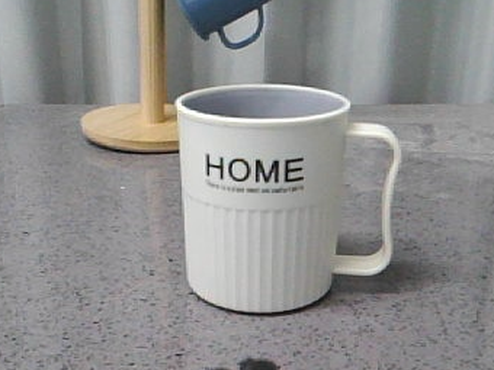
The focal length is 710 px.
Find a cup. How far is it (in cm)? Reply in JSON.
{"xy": [262, 198], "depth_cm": 31.8}
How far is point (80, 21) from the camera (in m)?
0.77
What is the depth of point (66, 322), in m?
0.34
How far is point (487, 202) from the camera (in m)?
0.49
